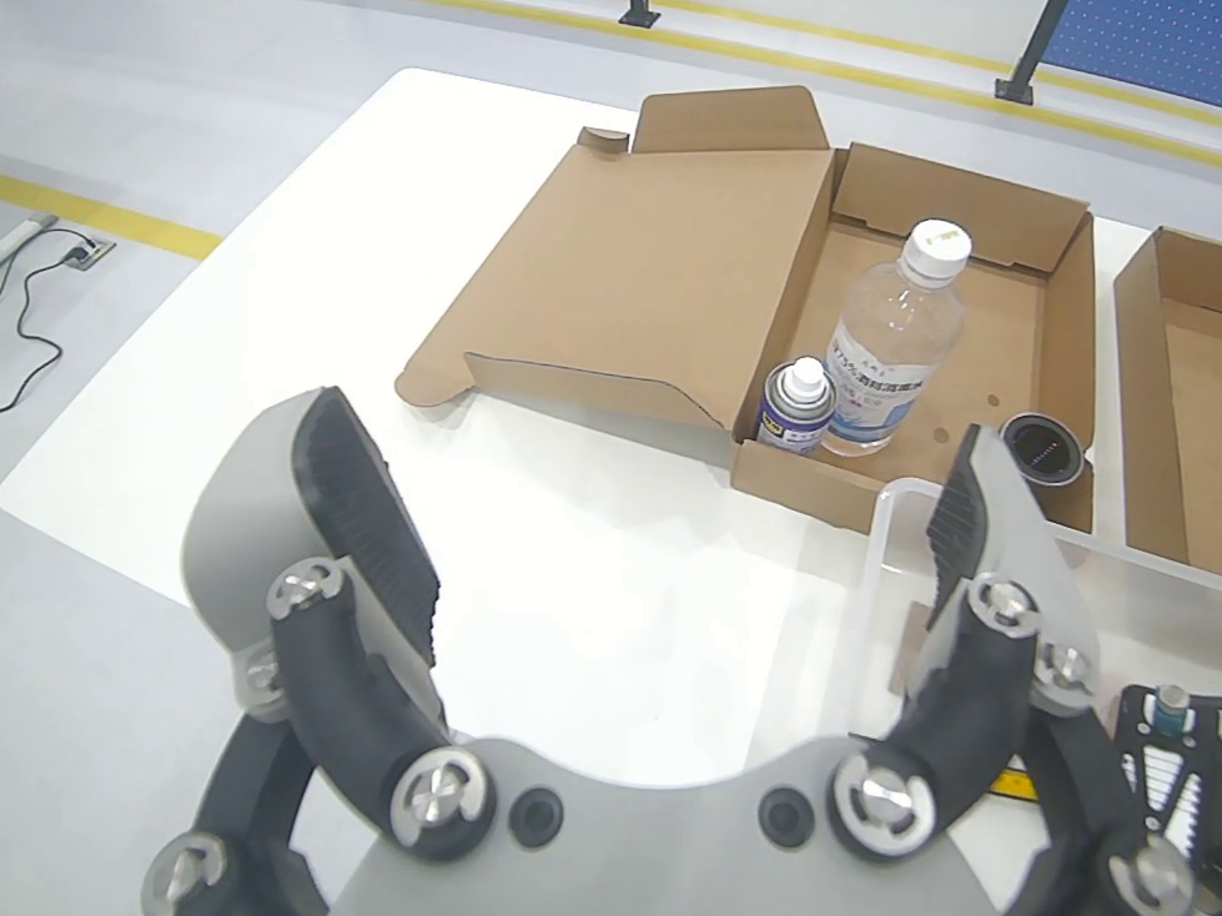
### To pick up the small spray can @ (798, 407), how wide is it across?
41 mm.

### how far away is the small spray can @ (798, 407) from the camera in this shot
342 mm.

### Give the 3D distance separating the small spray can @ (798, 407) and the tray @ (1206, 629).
269 mm.

